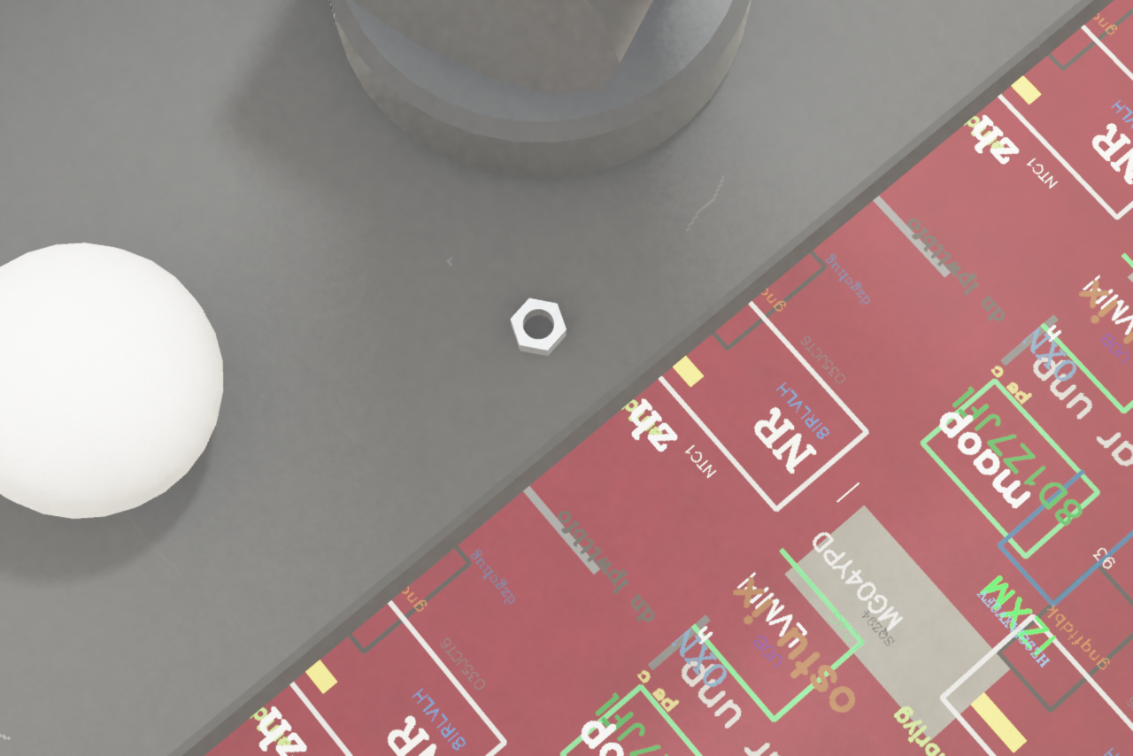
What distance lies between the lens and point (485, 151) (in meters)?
0.450

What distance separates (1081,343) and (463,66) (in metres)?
1.060

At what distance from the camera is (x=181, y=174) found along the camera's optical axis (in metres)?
0.469

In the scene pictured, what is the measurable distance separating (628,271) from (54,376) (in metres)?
0.154

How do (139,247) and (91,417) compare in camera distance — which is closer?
(91,417)

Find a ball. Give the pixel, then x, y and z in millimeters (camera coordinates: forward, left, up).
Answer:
(100, 381), at (391, 105, -1)

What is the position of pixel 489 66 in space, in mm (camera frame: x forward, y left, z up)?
(418, 19, 75)

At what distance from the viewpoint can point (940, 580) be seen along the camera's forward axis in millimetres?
1356

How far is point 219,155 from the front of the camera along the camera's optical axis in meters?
0.470

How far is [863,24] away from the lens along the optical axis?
18.89 inches

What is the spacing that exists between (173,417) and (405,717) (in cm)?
96.2

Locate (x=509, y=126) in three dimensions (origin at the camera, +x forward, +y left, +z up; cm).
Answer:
(43.7, 1.4, 6.4)

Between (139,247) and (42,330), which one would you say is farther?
(139,247)

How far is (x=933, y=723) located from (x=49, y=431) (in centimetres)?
105.3

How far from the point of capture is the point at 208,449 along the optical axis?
0.452m

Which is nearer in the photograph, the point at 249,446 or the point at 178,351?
the point at 178,351

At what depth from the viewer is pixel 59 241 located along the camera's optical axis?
1.524 ft

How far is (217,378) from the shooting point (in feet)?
1.371
